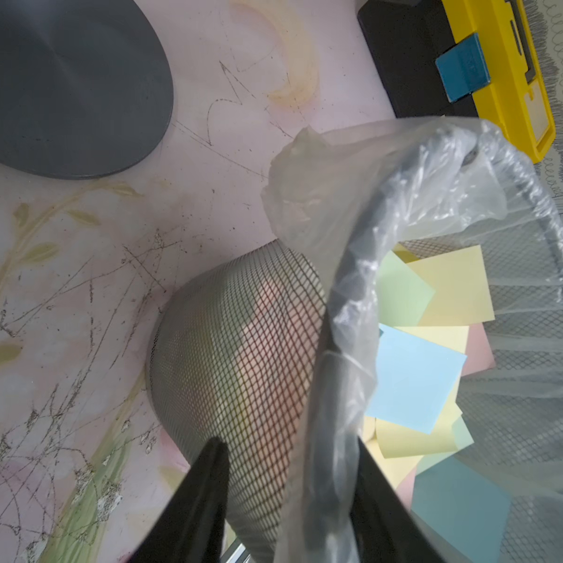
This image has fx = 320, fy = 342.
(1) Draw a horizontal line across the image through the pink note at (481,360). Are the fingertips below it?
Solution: Yes
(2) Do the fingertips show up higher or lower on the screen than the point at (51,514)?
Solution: Higher
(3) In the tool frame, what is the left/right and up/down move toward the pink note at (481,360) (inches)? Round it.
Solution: 6 in right, 3 in down
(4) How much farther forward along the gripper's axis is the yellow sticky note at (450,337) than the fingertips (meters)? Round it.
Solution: Approx. 0.11 m
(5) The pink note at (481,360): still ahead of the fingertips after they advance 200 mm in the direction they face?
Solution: No
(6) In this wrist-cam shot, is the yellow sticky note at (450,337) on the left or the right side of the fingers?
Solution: Right
